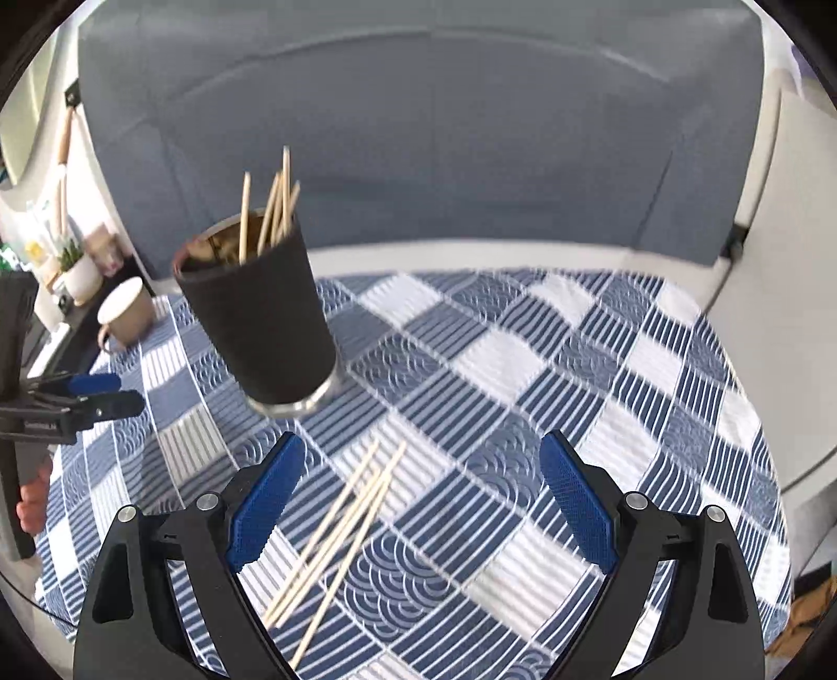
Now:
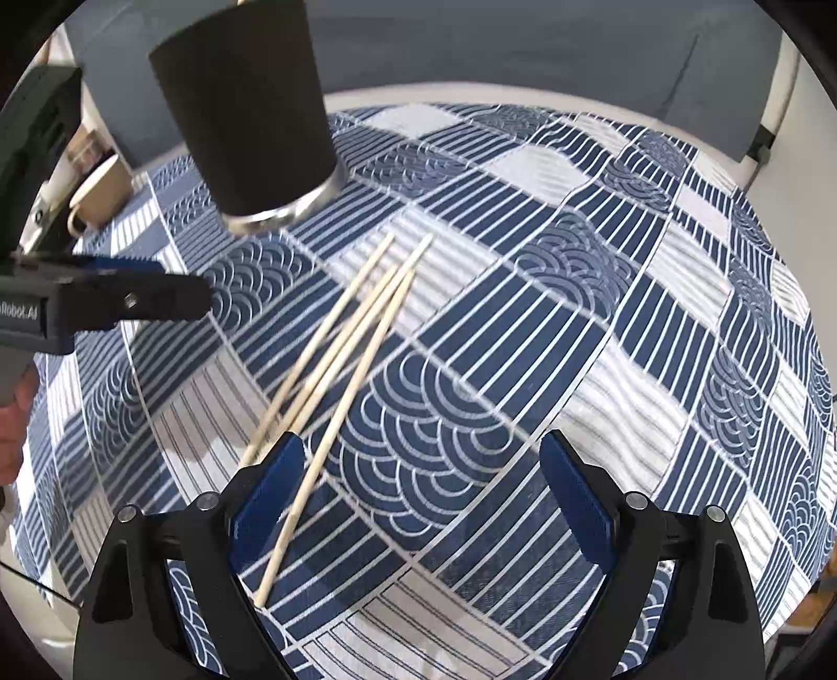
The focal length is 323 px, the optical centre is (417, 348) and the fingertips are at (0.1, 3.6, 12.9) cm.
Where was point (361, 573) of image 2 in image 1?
[352, 656]
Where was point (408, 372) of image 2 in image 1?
[386, 545]
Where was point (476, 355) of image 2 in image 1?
[431, 535]
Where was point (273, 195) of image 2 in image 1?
[288, 385]
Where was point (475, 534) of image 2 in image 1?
[425, 635]
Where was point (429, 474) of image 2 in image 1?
[397, 604]
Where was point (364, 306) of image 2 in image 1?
[359, 499]
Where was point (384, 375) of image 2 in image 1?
[371, 546]
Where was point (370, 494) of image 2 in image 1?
[362, 612]
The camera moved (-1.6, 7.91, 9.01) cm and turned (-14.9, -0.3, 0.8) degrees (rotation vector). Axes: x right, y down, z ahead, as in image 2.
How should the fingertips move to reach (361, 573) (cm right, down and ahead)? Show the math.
Same point in image 1: (352, 656)
Lens distortion: too large to triangulate
Depth by eye: about 11.2 cm
Right of the camera: about -2.4 cm
Down from the camera: about 9.6 cm
Offset = (right, down, depth) - fingertips = (-2.4, 9.6, 11.2) - (0.1, 3.6, 12.9) = (-2.5, 6.0, -1.7) cm
Between the fingers? no
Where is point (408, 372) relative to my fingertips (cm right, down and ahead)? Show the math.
Same point in image 1: (386, 545)
Lens distortion: too large to triangulate
Depth by eye: about 15.3 cm
Right of the camera = (x - centre x) * depth / focal length = (408 - 417) * 15.3 / 323 = -0.4 cm
Down from the camera = (y - centre y) * depth / focal length = (372 - 348) * 15.3 / 323 = 1.1 cm
Offset = (right, down, depth) - fingertips = (-0.4, 1.1, 15.3) - (0.1, 3.6, 12.9) = (-0.5, -2.5, 2.4) cm
Between the fingers? no
